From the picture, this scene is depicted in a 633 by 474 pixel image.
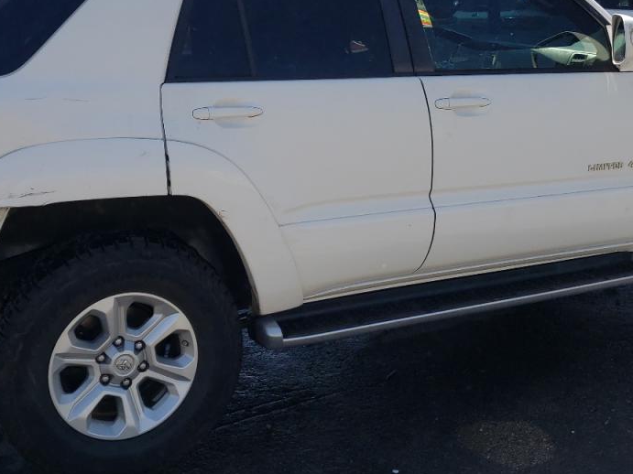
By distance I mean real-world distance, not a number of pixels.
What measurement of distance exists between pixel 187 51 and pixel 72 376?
1290mm

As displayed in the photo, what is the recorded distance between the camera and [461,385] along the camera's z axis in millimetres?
4345

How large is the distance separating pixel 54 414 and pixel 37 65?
1227mm

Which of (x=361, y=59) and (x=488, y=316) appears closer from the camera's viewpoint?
(x=361, y=59)

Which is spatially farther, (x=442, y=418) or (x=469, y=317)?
(x=469, y=317)

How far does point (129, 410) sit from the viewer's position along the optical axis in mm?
3365

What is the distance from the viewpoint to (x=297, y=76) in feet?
11.5

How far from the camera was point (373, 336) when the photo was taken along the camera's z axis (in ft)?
16.3

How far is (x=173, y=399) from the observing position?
11.3ft

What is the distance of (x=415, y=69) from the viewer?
3.75 metres

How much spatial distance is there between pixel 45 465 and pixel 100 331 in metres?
0.51

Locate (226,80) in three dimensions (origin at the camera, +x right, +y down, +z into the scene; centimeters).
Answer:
(-34, -59, 338)

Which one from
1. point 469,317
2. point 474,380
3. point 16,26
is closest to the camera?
point 16,26

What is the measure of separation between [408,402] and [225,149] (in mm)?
1543

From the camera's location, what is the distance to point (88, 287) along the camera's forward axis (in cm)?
317

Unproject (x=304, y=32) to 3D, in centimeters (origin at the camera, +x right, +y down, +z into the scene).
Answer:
(-5, -81, 358)

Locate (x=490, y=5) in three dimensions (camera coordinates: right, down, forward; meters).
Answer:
(0.79, -1.05, 4.11)

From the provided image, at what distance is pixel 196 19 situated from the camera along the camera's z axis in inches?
133

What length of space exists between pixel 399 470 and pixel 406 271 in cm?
81

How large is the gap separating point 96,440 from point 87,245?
710 millimetres

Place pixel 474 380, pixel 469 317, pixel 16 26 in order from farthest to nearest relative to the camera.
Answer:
pixel 469 317
pixel 474 380
pixel 16 26

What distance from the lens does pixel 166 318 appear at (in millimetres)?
3363

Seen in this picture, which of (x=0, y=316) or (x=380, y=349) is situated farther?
(x=380, y=349)
